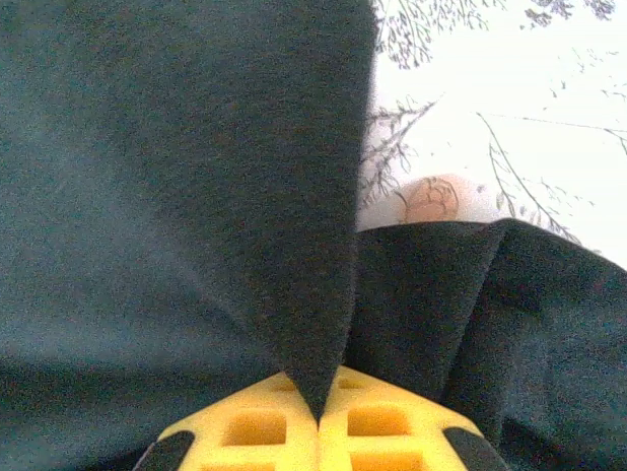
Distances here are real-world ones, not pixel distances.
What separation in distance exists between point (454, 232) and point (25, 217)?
0.503 ft

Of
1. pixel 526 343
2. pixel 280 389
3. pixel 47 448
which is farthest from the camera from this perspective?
pixel 47 448

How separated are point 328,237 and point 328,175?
0.074 ft

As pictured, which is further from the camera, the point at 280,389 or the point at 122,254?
the point at 122,254

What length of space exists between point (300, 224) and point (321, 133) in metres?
0.034

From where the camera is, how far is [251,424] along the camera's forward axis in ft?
0.236

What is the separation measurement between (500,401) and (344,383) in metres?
0.050

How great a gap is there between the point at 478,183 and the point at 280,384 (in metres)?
0.093

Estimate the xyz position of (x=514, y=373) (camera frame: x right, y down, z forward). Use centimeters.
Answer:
(5.6, 3.8, 11.0)

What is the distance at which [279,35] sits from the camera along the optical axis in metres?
0.134

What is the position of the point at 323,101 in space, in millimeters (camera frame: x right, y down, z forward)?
(3, -46, 134)

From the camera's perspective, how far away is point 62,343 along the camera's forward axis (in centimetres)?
14.0

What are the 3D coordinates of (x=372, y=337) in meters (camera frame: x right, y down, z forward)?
(0.018, 0.031, 0.119)

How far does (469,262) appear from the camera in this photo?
11.6 cm

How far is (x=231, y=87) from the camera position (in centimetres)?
13.0

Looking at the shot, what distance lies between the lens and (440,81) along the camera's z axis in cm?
13.1

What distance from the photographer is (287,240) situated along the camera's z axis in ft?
0.385

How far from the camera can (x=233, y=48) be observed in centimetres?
13.2

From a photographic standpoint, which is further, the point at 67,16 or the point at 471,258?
the point at 67,16

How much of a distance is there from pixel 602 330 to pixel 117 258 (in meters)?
0.157

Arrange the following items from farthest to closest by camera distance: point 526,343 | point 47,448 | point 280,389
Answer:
1. point 47,448
2. point 526,343
3. point 280,389

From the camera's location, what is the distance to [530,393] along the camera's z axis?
114 millimetres

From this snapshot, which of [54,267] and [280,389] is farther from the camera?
[54,267]
